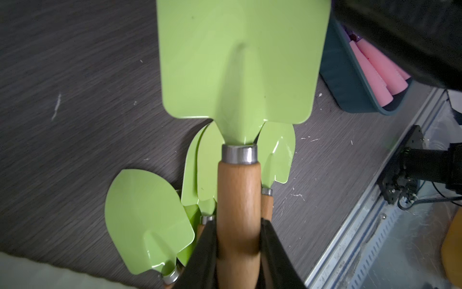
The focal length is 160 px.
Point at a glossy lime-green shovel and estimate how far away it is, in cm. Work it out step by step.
Location: (150, 229)
Edges: (123, 169), (170, 273)
Size in pixels = sqrt((170 - 123)**2 + (273 - 169)**2) = 114 px
Real size ~ 10.9 cm
Depth = focal length * real size / size in pixels = 160 * 10.9 / 114 = 15.3 cm
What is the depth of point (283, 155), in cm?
23.5
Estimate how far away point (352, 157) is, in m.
0.309
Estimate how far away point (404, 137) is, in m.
0.384
